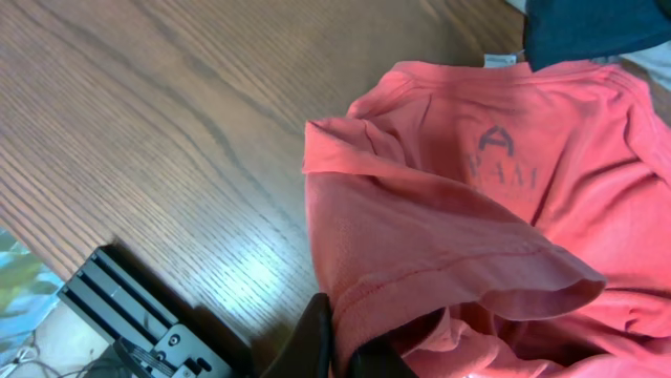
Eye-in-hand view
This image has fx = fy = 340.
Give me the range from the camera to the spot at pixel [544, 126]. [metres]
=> Looks like 0.326 m.
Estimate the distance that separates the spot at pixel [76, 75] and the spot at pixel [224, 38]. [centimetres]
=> It comes to 15.8 cm.
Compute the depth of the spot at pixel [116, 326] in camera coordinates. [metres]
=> Looks like 0.314 m.
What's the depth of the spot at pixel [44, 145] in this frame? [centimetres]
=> Approximately 34.3 cm.
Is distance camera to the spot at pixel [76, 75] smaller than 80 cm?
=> Yes.
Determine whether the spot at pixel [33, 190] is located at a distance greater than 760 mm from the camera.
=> No.
